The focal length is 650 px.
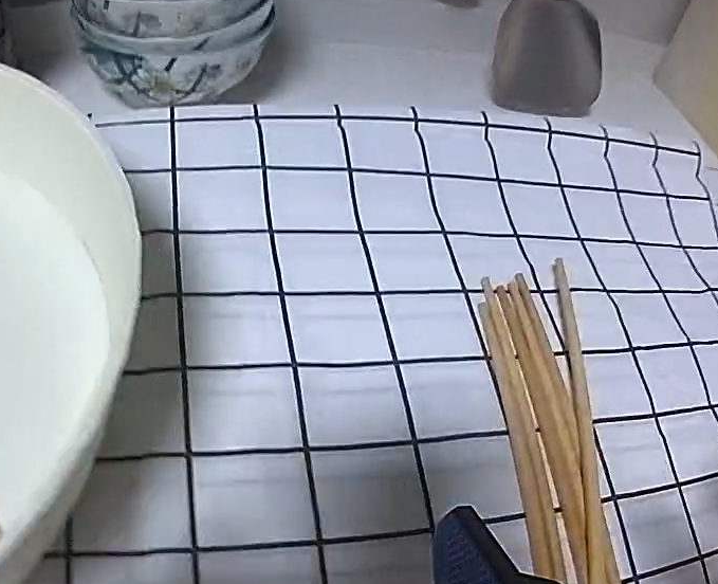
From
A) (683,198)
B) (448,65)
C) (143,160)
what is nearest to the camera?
(143,160)

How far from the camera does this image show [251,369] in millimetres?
269

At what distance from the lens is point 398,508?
0.248 meters

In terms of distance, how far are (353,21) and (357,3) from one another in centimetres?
1.4

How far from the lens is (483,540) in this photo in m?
0.103

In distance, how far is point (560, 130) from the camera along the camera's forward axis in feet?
1.334

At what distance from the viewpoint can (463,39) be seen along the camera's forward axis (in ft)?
1.590

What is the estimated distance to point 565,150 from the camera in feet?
1.331

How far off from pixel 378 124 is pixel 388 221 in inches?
2.54

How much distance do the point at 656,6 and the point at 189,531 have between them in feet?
1.869

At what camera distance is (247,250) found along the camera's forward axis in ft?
1.018

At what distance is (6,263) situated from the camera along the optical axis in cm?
24.5

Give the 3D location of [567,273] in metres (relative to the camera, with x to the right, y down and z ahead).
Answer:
(0.119, -0.012, 0.356)

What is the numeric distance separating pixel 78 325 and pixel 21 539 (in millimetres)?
114

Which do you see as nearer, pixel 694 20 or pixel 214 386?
pixel 214 386

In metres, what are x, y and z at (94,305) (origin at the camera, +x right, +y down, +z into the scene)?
(-0.104, 0.005, 0.243)

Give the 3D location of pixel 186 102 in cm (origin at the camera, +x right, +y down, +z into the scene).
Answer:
(-9.3, -10.8, 34.6)

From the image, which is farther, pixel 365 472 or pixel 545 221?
pixel 545 221

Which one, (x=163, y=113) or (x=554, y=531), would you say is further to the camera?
(x=163, y=113)

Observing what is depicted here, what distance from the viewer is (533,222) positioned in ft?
1.232

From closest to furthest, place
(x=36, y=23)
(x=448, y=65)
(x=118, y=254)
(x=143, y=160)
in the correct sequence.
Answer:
(x=118, y=254)
(x=143, y=160)
(x=36, y=23)
(x=448, y=65)

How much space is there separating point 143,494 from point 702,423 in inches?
11.29

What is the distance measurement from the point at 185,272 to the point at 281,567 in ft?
0.464
